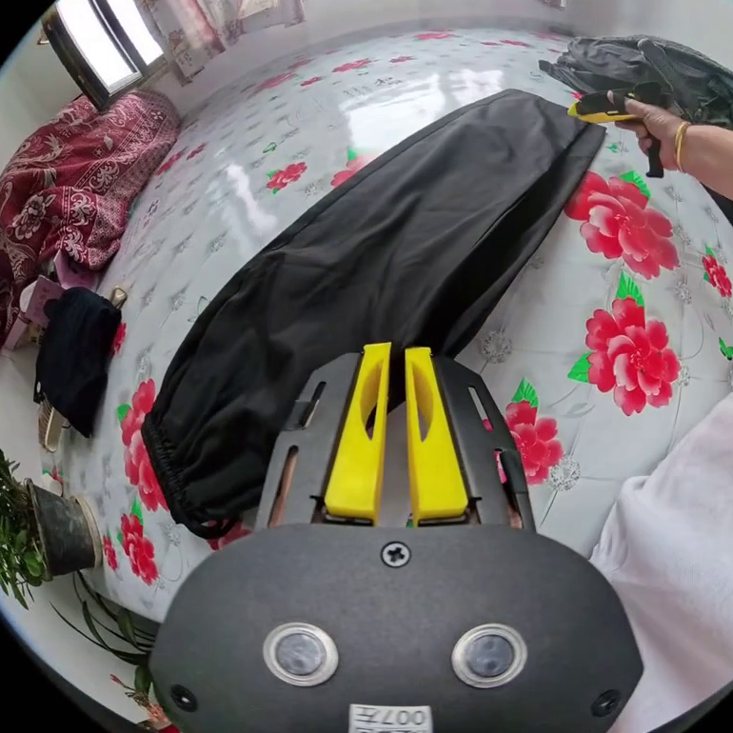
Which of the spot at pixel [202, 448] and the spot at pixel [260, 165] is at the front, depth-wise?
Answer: The spot at pixel [202, 448]
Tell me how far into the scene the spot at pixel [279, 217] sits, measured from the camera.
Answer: 357 mm
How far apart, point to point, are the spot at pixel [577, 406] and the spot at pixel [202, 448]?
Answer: 367 mm
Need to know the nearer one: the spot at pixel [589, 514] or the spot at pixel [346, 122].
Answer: The spot at pixel [589, 514]
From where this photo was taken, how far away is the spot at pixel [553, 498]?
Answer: 180 mm
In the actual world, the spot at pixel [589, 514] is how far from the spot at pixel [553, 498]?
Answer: 43 mm
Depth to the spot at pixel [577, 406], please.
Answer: 195 mm
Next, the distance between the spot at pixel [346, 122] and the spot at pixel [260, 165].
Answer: 195 mm
